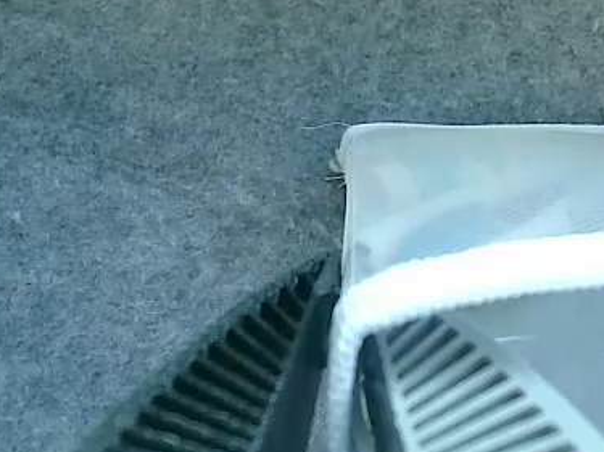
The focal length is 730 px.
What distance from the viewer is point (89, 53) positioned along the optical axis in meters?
0.288

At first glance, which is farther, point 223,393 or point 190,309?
point 190,309

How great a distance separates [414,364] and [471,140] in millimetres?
173

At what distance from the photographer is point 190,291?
0.888ft

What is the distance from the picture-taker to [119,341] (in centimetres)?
26.9

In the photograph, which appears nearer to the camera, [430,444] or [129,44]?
[430,444]

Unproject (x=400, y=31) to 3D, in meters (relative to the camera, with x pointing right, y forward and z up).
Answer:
(0.039, 0.286, 0.078)

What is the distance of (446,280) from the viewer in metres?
0.112

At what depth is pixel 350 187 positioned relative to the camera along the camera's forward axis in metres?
0.264

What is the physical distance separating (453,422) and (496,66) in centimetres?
21.3

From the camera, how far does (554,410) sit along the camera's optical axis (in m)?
0.098

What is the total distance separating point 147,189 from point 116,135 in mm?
24

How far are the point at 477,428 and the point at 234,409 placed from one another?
0.105ft

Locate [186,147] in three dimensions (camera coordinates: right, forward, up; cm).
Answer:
(-4.4, 28.0, 3.0)

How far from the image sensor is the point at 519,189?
239 millimetres

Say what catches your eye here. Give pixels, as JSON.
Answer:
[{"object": "pouch", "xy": [575, 248]}]

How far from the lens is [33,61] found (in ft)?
0.946
